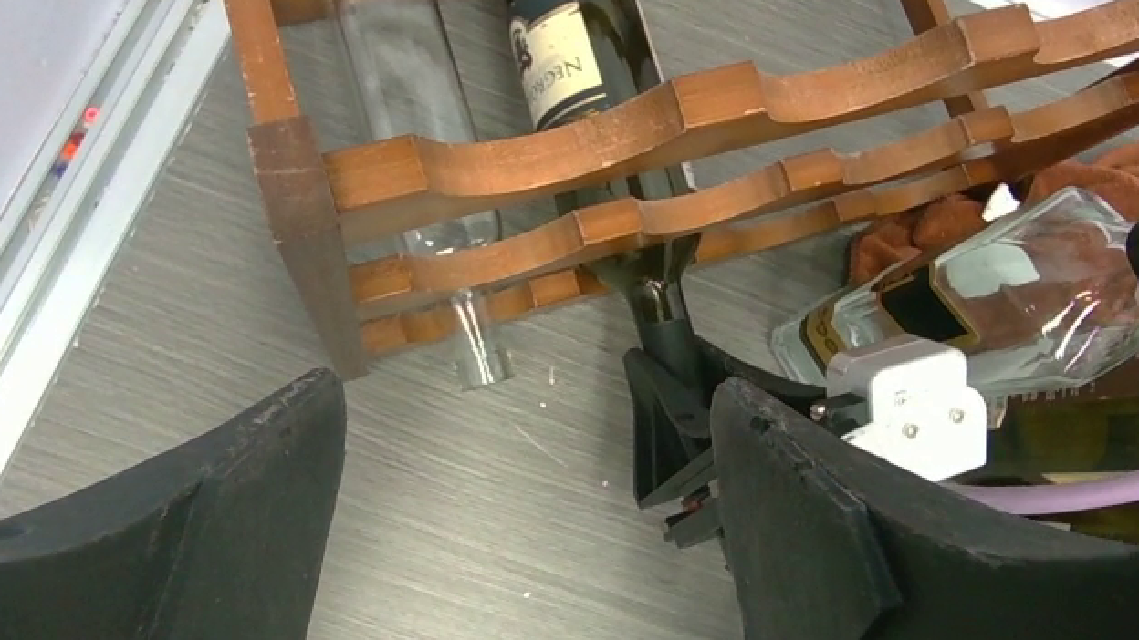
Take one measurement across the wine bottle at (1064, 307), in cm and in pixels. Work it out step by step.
Actual size ≈ 6.9 cm
Edges: (1019, 209), (1096, 377)
Size in pixels = √((1096 − 1019)² + (377 − 209)²) = 185 px
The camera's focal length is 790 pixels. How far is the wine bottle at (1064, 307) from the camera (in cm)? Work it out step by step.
Depth = focal length × actual size / size in pixels = 790 × 6.9 / 185 = 29.5 cm
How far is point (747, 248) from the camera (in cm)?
47.7
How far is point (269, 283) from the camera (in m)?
0.44
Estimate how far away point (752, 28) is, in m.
0.53
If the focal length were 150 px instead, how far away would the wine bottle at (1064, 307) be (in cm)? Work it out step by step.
Depth = focal length × actual size / size in pixels = 150 × 6.9 / 185 = 5.6 cm
